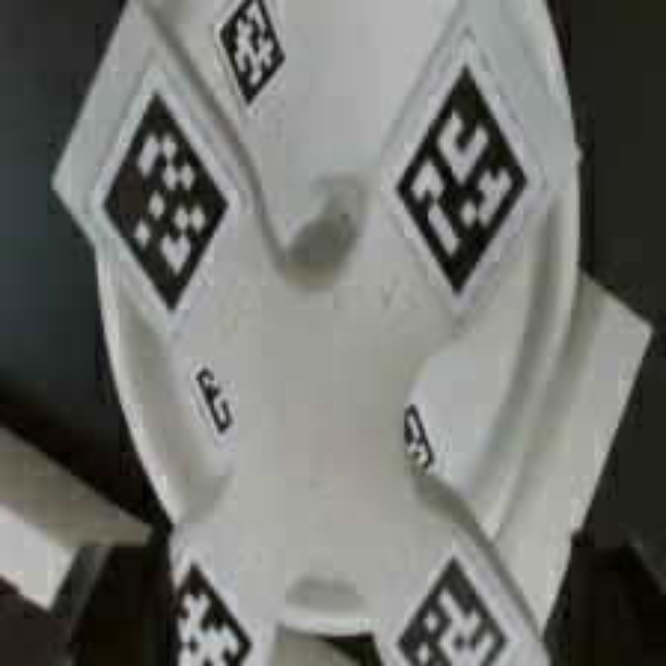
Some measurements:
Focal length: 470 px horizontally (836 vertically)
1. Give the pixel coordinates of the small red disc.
Not found
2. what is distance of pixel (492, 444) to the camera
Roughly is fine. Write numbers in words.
Two hundred twenty millimetres
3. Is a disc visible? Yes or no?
Yes
